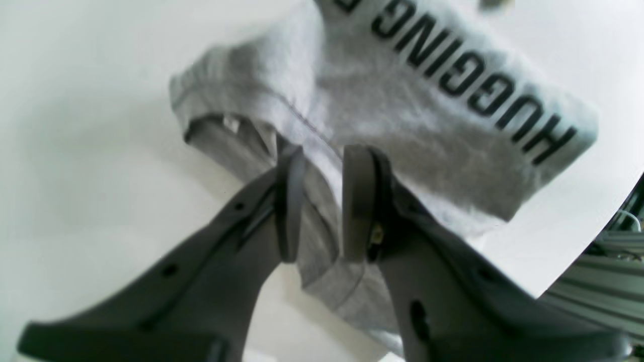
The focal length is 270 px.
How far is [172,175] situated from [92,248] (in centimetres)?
8.2

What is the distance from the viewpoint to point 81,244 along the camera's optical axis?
21.2 cm

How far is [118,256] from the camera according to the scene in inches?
8.30

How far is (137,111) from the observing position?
0.229m

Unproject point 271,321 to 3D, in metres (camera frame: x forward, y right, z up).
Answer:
(0.208, -0.043, -0.105)

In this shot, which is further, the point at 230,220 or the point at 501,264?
the point at 501,264

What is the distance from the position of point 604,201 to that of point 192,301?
1.027 feet

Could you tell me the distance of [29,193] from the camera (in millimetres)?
217

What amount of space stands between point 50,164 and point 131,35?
12.9 cm

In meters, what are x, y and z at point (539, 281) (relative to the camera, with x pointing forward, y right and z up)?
(0.220, 0.172, -0.079)

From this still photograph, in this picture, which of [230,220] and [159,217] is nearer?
[230,220]

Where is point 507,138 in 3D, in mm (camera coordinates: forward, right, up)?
(198, 132, 34)

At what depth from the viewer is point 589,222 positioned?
22.5 cm

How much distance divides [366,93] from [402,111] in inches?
1.19

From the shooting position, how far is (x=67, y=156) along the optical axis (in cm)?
22.2

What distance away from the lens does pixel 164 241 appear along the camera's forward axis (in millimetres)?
214

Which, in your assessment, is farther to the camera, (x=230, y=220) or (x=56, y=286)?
(x=56, y=286)

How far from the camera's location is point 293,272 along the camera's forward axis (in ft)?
0.700

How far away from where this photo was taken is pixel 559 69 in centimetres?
23.1

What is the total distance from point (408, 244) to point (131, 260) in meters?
0.223

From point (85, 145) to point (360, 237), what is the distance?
252mm
